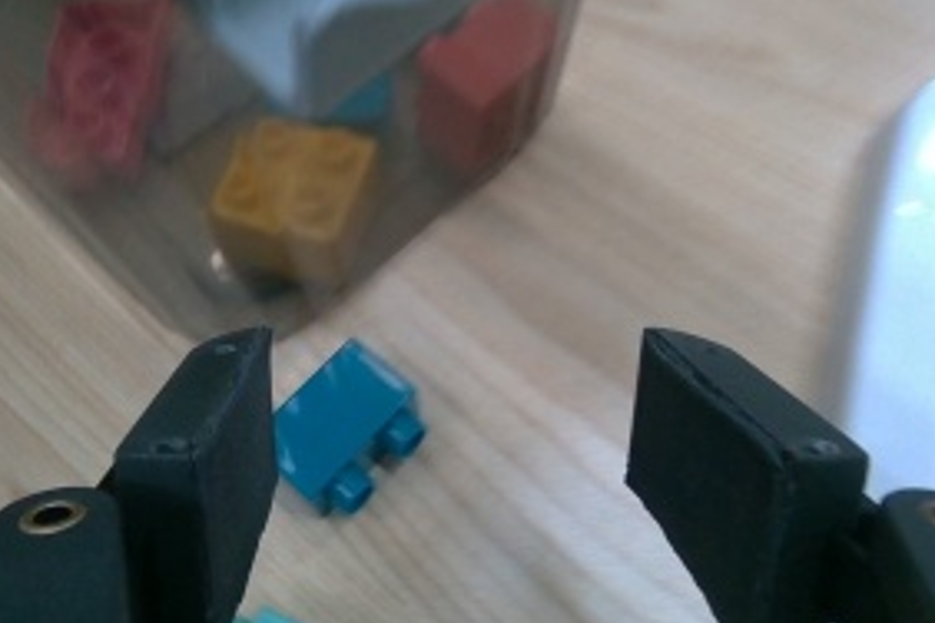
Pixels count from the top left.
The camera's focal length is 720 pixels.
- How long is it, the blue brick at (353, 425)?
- 31 mm.
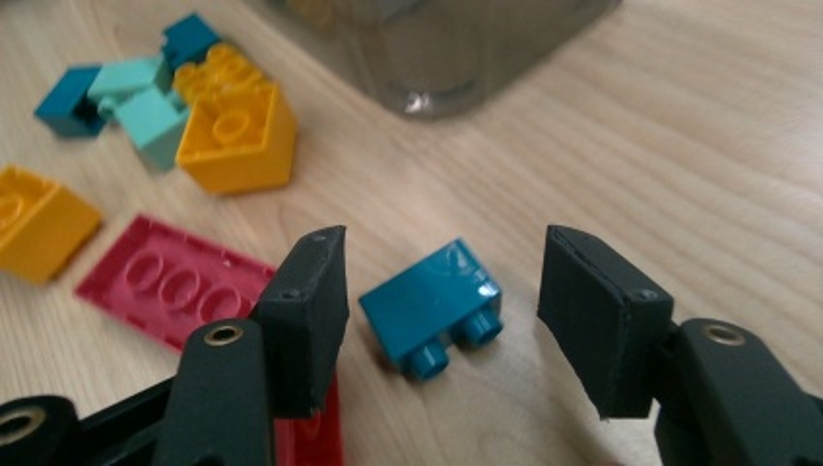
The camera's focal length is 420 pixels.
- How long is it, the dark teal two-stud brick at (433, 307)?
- 32 mm.
